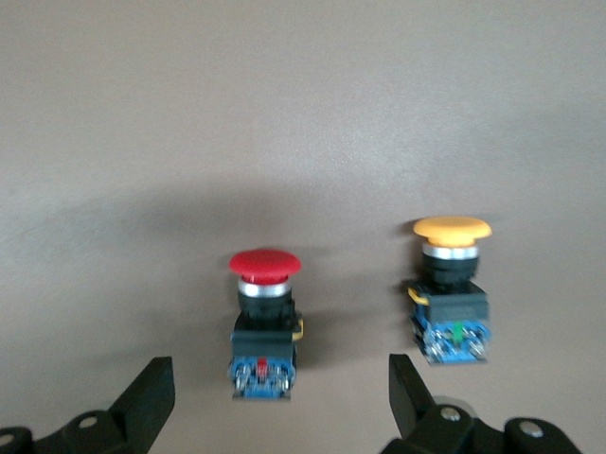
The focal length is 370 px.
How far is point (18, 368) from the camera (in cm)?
22.5
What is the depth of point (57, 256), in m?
0.22
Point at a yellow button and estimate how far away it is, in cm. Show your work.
Location: (442, 231)
Opposite edges: (415, 232), (490, 232)
Span in the image = 490 - 415 = 75 px
True span ~ 3.8 cm
Depth = focal length * true span / span in the image = 370 * 3.8 / 75 = 18.7 cm
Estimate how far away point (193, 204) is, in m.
0.21
